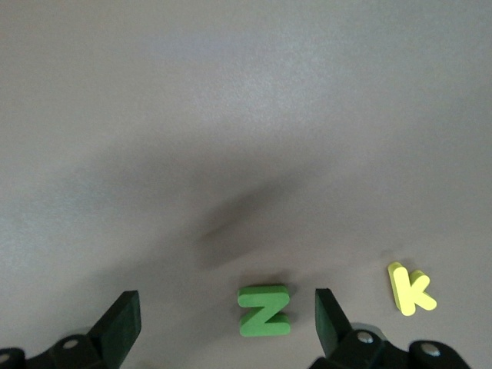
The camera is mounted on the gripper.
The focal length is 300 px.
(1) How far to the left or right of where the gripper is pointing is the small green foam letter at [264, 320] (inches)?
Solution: 0.8 inches to the right
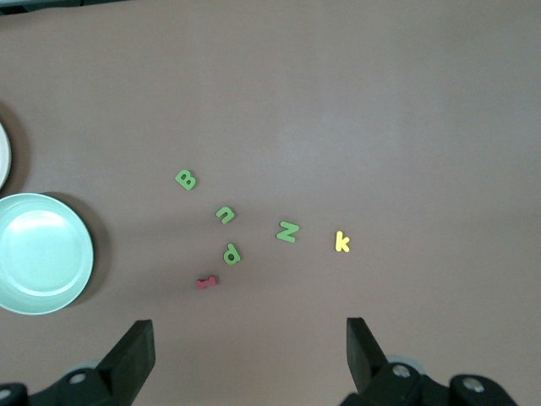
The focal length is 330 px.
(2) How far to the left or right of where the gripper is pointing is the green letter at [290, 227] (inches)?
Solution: 1.7 inches to the right
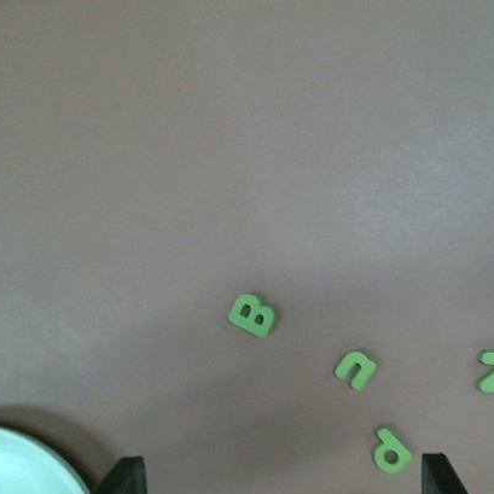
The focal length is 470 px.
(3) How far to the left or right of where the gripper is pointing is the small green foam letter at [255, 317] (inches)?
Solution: 1.2 inches to the left
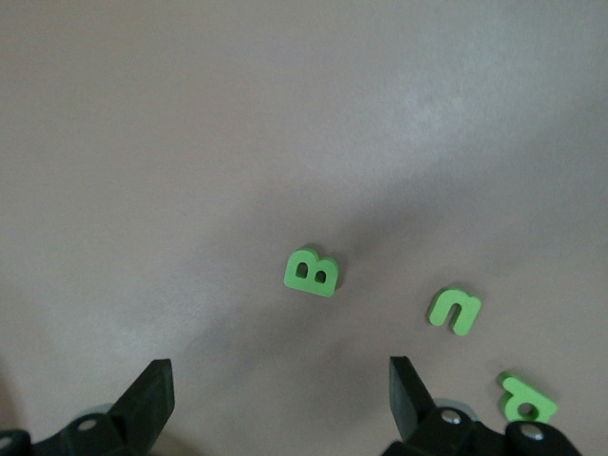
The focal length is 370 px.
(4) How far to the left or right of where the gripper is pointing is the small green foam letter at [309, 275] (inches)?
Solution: 0.5 inches to the right
